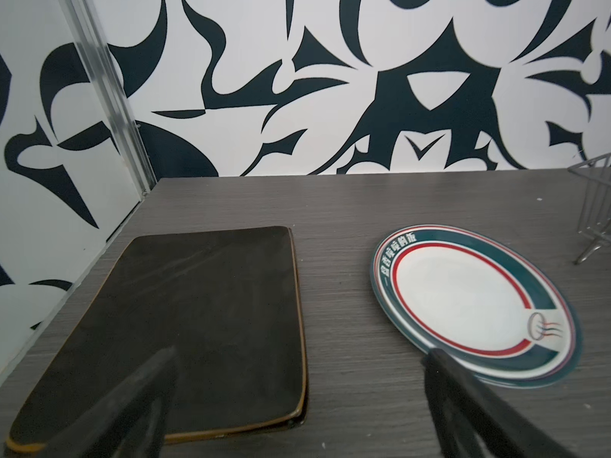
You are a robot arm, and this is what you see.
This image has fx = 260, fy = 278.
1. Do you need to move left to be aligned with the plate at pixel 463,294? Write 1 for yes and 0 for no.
0
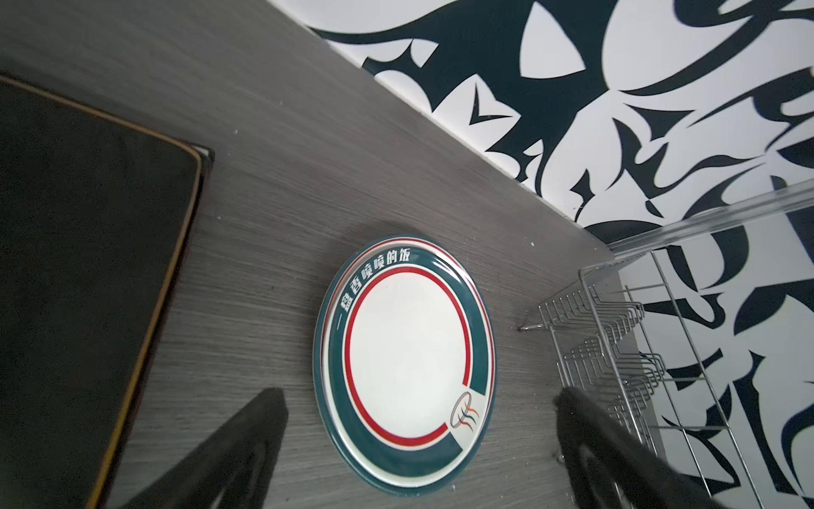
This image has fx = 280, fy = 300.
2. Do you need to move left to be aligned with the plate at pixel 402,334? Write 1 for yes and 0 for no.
1
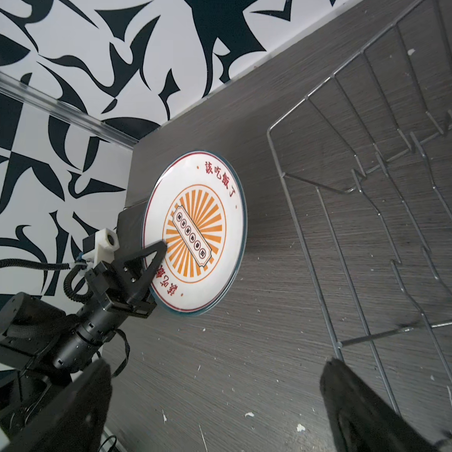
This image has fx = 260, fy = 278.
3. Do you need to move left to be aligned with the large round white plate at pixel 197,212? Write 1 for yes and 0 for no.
1
